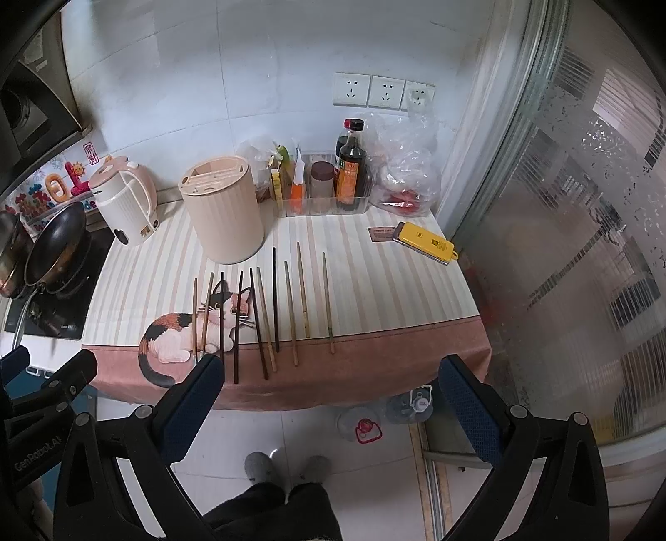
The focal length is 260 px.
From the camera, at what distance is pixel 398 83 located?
1.647 ft

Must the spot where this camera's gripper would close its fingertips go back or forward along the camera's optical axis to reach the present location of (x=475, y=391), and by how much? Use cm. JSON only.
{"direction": "back", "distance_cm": 5.0}

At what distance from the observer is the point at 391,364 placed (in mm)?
477

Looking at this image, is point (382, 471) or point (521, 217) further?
point (382, 471)

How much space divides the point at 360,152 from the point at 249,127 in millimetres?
302

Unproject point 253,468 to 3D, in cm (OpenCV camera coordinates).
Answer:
(-35.5, 83.1, 89.3)

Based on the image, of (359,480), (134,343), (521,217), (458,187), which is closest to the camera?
(134,343)

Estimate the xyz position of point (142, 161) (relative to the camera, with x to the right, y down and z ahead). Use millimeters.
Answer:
(-572, -365, 547)

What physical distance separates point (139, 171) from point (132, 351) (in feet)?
1.41

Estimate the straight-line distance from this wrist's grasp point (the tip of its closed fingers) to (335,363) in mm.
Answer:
361

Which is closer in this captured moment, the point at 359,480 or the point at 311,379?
the point at 311,379

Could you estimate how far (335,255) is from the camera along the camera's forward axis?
0.61 m

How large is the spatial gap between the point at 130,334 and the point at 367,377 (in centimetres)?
54.3

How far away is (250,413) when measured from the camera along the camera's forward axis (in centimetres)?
109.3

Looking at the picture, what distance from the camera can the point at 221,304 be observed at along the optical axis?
1.697ft

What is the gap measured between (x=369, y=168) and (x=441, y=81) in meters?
0.34

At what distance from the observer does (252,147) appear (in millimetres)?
574

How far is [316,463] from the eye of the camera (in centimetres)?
95.8

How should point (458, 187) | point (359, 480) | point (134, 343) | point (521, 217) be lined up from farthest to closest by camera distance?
point (359, 480) > point (458, 187) > point (521, 217) > point (134, 343)

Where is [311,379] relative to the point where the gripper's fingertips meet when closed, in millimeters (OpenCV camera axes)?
(-41, 142, 323)

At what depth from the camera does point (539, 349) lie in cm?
46.4

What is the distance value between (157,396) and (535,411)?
36.28 inches

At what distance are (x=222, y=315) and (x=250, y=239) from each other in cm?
17.9

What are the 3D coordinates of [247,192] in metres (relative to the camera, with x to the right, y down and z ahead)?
(-0.169, -0.179, 0.465)

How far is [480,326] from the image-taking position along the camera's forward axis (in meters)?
0.53

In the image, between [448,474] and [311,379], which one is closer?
[311,379]

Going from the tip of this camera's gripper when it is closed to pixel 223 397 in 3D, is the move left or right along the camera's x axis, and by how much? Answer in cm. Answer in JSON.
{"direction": "left", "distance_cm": 22.6}
